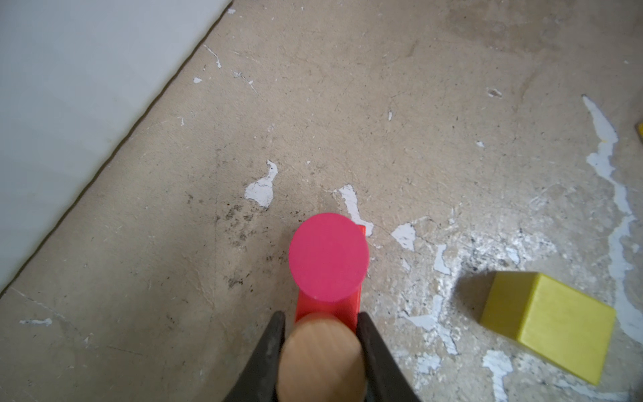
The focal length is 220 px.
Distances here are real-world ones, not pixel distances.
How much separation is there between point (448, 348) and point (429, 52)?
183mm

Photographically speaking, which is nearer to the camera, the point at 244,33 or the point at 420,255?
the point at 420,255

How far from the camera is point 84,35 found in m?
0.128

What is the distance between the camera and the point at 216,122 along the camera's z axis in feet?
0.575

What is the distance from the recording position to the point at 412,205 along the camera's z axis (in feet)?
0.464

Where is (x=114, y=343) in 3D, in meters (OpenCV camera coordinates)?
(-0.131, 0.086, 0.143)

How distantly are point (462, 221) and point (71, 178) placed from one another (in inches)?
10.21

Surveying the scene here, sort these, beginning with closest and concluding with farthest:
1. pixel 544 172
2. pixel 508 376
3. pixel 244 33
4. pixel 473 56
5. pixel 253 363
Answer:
pixel 253 363, pixel 508 376, pixel 544 172, pixel 473 56, pixel 244 33

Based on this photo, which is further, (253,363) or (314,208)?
(314,208)

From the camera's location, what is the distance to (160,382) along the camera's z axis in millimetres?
134

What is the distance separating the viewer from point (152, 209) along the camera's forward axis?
0.163 m

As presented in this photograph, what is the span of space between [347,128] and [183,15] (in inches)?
5.79

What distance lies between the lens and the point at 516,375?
0.115 m

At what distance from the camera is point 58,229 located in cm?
16.9

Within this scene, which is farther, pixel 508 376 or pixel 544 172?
pixel 544 172

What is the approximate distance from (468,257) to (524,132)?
0.283ft

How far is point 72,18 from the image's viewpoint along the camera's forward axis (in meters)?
0.121

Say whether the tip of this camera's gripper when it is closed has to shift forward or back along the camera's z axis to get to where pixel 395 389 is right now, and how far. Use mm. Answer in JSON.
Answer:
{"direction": "back", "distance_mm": 35}

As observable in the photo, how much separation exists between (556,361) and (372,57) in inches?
7.49

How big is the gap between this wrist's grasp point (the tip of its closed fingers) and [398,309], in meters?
0.057

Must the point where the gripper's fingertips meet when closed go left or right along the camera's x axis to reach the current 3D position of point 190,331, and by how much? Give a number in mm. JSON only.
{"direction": "left", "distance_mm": 79}

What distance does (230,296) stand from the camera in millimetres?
141

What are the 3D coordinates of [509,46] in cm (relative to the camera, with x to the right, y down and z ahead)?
(13.6, -10.1, 16.1)

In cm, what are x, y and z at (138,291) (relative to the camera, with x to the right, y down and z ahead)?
(-12.0, 5.8, 14.9)

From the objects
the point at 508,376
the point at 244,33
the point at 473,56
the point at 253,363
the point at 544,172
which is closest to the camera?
the point at 253,363

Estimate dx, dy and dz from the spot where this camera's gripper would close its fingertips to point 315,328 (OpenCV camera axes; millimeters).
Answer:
(-1, -10, -18)

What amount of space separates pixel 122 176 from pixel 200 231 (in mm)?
83
